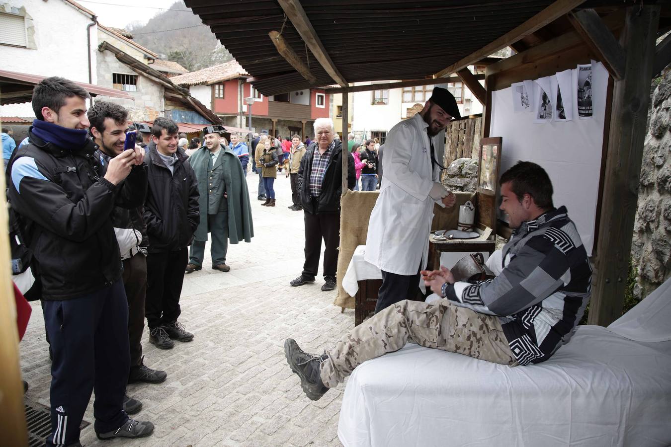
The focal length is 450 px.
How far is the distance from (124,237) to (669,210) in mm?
4309

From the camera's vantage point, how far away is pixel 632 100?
9.30ft

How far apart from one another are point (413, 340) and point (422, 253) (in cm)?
130

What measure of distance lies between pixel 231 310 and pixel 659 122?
15.0 ft

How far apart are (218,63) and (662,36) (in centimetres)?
5928

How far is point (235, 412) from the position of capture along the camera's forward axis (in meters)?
3.12

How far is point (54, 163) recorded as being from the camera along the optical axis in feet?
7.88

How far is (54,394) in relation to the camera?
96.9 inches

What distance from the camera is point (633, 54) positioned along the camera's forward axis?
282cm

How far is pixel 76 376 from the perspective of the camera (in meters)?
2.49

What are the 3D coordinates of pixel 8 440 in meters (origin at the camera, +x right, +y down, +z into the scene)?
(-0.39, 0.26, 0.54)

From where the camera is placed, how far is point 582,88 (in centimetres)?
341

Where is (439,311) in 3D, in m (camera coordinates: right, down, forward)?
(0.59, 0.50, 2.56)

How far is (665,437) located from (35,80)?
6.04 m

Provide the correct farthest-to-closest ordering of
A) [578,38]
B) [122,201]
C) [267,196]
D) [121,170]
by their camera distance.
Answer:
[267,196], [578,38], [122,201], [121,170]

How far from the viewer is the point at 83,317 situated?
2.46m

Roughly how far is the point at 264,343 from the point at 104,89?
4258 millimetres

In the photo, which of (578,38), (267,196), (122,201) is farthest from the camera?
(267,196)

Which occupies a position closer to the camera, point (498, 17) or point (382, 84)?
point (498, 17)

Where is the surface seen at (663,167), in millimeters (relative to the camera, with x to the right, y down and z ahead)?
(2835, -487, 3883)

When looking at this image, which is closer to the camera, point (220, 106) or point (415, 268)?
point (415, 268)

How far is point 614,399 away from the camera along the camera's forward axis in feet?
7.62

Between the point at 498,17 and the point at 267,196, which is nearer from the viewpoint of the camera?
the point at 498,17
